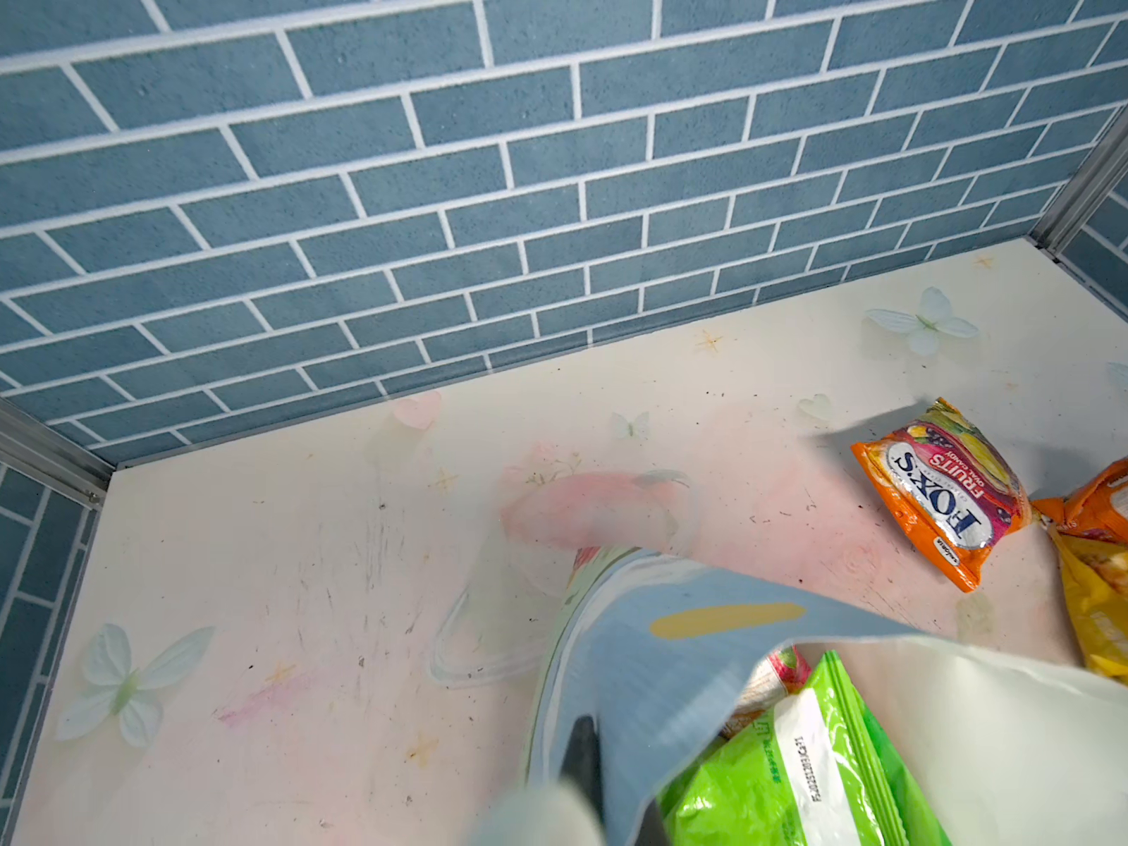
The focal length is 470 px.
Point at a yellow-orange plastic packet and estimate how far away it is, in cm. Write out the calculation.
Location: (952, 491)
Edges: (900, 526), (1001, 456)
Size in the image = sqrt((1001 - 900)^2 + (526 - 456)^2) = 123 px
Actual size: about 10.6 cm
Depth = focal length * actual size / size in the image = 470 * 10.6 / 123 = 40.5 cm
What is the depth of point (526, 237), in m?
0.452
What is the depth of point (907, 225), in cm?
58.1
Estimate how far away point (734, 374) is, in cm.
52.6
